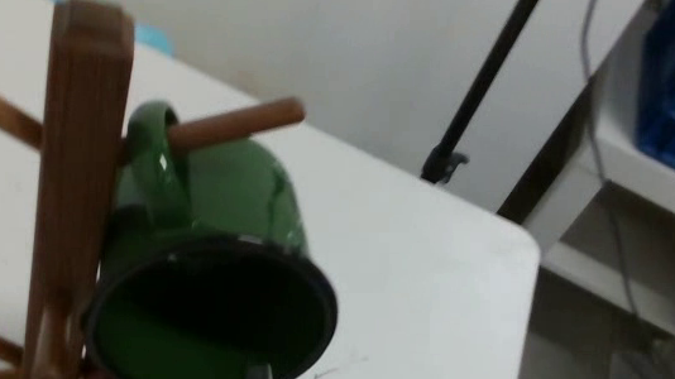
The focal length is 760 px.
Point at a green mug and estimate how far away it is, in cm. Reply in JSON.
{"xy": [211, 289], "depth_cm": 32.9}
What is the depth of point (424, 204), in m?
0.717
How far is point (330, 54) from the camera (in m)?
1.127
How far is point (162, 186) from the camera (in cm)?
23.9
